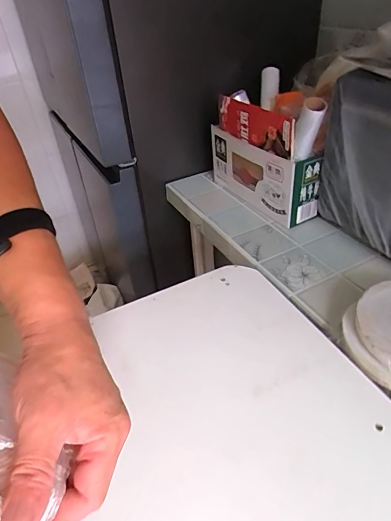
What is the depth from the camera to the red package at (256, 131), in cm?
69.7
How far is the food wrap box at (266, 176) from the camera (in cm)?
78.8
